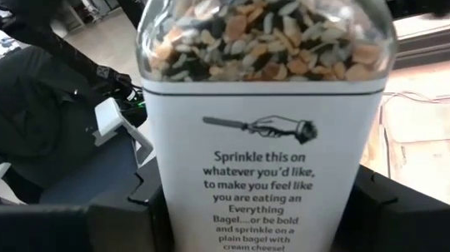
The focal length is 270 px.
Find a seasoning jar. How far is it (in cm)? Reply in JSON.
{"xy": [268, 44], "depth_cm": 5.0}
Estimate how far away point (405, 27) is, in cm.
58.3
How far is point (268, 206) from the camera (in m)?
0.06
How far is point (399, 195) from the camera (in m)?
0.06
